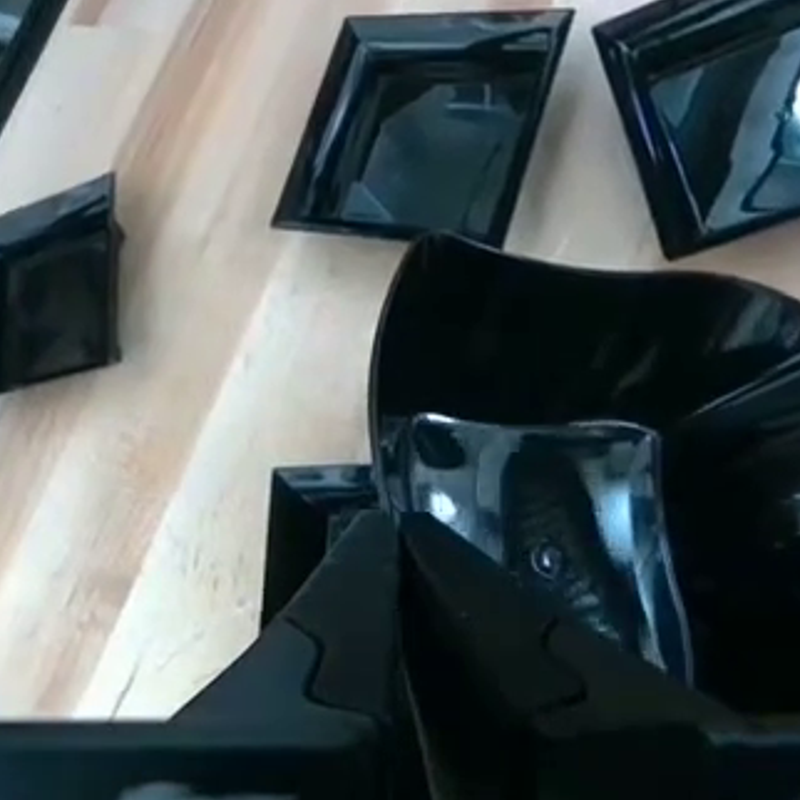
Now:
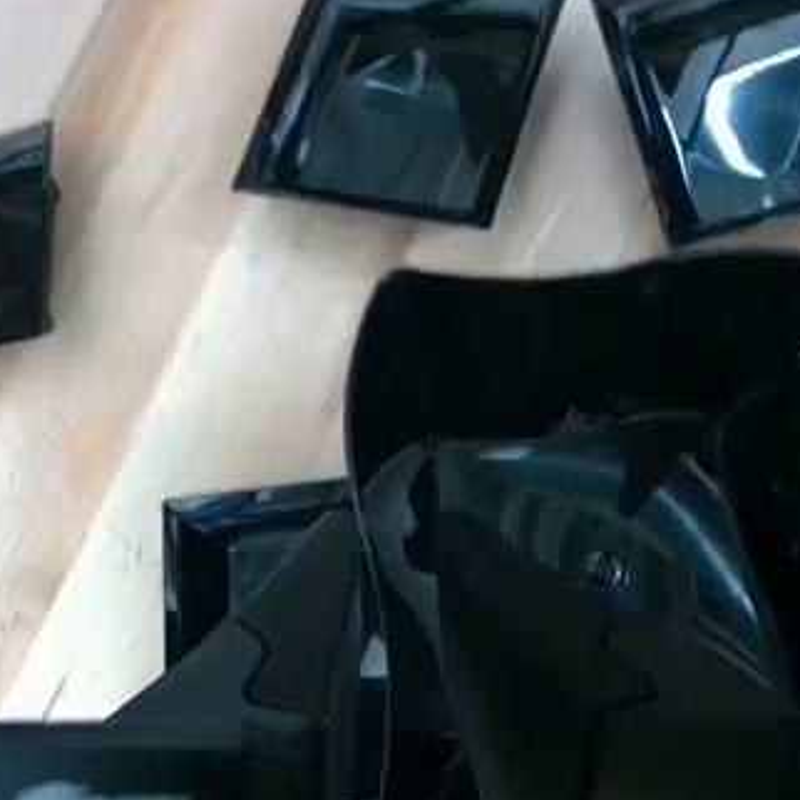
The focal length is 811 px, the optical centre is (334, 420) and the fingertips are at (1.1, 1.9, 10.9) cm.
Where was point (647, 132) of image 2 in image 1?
[648, 153]
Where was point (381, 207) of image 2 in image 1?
[405, 235]
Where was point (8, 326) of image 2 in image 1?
[85, 357]
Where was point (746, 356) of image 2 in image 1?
[703, 377]
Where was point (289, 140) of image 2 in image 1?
[324, 178]
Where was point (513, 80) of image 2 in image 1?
[524, 112]
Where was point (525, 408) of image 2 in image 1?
[516, 399]
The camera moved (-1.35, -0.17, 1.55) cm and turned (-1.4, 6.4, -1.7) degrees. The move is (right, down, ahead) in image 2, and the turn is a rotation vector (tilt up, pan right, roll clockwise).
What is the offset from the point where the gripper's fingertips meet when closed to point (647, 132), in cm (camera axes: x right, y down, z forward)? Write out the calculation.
Same point in image 1: (648, 153)
Lens distortion: small
With the camera's turn undone = (648, 153) rotated by (1.4, -6.4, 1.7) degrees = (558, 149)
Shift in x = 558 - 647 = -89 px
Pixels from centre = 558 - 334 = 224 px
Depth = (focal length * move right - pixels from centre * move ahead) / shift = (811 * (-1.35) - 224 * 1.55) / (-89) = (-1094.85 - 347.2) / (-89) = -1442.05 / (-89) = 16.2 cm
Right of the camera = (x - centre x) * depth / focal length = (647 - 334) * 16.2 / 811 = 6.3 cm
Down from the camera = (y - centre y) * depth / focal length = (132 - 420) * 16.2 / 811 = -5.8 cm
Offset = (right, down, depth) - fingertips = (6.3, -5.8, 16.2) - (1.1, 1.9, 10.9) = (5.2, -7.7, 5.3) cm
Between the fingers? no
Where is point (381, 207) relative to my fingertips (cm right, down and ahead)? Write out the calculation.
Same point in image 1: (405, 235)
Lens distortion: small
With the camera's turn undone = (405, 235) rotated by (1.4, -6.4, 1.7) degrees = (320, 216)
Shift in x = 320 - 381 = -61 px
Pixels from centre = 320 - 334 = -14 px
Depth = (focal length * move right - pixels from centre * move ahead) / shift = (811 * (-1.35) - (-14) * 1.55) / (-61) = (-1094.85 - (-21.7)) / (-61) = -1073.15 / (-61) = 17.6 cm
Right of the camera = (x - centre x) * depth / focal length = (381 - 334) * 17.6 / 811 = 1.0 cm
Down from the camera = (y - centre y) * depth / focal length = (207 - 420) * 17.6 / 811 = -4.6 cm
Offset = (right, down, depth) - fingertips = (1.0, -4.6, 17.6) - (1.1, 1.9, 10.9) = (-0.1, -6.5, 6.7) cm
Between the fingers? no
